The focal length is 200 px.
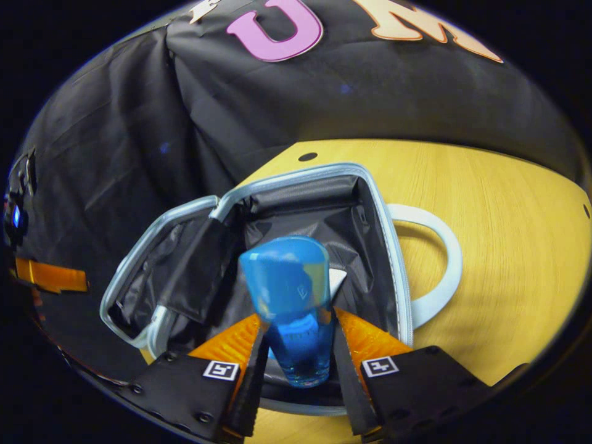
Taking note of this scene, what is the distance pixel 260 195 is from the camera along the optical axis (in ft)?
1.021

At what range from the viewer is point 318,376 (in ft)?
0.338

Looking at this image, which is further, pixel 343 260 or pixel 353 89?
pixel 353 89

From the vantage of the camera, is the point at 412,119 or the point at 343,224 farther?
the point at 412,119

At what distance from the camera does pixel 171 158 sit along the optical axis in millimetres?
640

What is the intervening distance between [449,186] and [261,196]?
33.6 cm

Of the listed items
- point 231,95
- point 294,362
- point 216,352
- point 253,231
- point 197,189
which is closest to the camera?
point 216,352

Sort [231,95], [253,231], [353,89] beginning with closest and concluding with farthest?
1. [253,231]
2. [353,89]
3. [231,95]

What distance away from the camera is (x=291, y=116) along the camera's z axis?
523mm

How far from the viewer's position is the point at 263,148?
0.680 meters

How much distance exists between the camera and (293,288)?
0.092m

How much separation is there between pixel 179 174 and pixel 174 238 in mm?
497

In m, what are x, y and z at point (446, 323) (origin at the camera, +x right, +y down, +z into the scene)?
(0.158, 0.119, 0.134)

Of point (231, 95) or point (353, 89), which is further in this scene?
point (231, 95)

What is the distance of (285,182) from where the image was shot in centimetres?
29.5

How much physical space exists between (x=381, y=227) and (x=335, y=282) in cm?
9.1

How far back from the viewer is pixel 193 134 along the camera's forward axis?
2.118ft

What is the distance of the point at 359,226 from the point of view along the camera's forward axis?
25.7 cm

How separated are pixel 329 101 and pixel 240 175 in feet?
1.688

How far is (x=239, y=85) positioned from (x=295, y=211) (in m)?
0.544

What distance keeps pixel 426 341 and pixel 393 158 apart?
41.5 cm

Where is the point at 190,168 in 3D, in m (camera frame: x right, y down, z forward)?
(-0.430, -0.250, 0.698)

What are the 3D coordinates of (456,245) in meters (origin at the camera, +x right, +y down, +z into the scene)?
(0.154, 0.025, 0.143)
